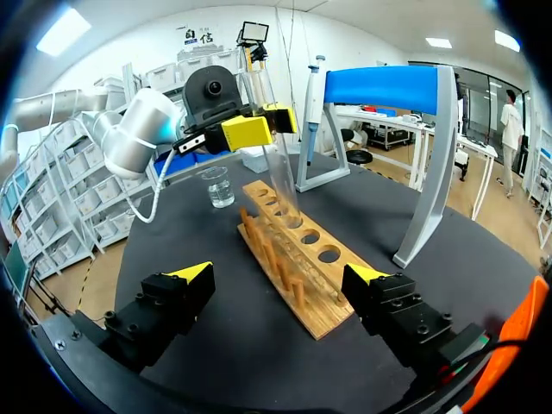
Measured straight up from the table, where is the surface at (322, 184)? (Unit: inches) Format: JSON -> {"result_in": 0.0}
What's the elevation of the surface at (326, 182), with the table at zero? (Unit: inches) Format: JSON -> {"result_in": 0.0}
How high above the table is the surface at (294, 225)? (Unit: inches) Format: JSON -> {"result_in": 3.5}
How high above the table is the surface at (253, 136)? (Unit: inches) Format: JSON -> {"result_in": 7.6}
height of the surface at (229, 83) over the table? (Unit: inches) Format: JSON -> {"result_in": 9.9}
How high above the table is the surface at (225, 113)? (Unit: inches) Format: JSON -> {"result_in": 8.4}
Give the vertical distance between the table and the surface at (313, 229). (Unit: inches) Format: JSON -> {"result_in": 3.4}
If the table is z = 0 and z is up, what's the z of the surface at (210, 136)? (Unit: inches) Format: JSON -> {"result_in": 7.5}
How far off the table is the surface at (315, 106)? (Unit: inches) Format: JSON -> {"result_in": 7.6}
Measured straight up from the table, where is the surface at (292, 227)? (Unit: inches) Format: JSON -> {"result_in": 3.4}
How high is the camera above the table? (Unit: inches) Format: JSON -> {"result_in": 8.5}
